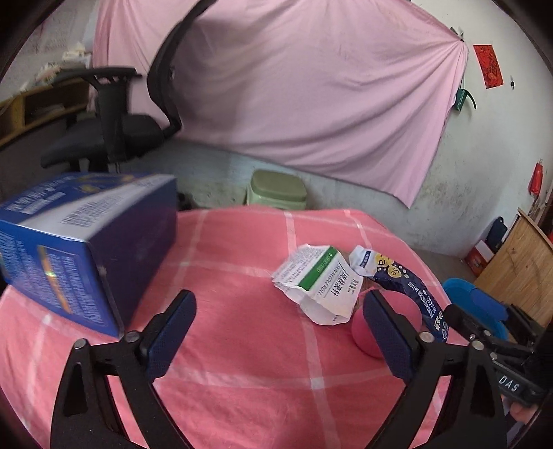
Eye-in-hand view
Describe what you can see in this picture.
A table with a pink checked cloth holds a blue box, a white and green item, a round pinkish-red object and a dark patterned item, with a black office chair and a hanging pink cloth behind it.

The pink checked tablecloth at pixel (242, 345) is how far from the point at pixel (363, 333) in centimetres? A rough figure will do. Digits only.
9

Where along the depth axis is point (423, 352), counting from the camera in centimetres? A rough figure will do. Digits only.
5

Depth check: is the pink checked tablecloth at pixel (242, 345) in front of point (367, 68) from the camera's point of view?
Yep

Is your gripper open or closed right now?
My gripper is open.

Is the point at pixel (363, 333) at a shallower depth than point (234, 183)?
Yep

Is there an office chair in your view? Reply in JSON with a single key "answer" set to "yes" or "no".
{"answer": "yes"}

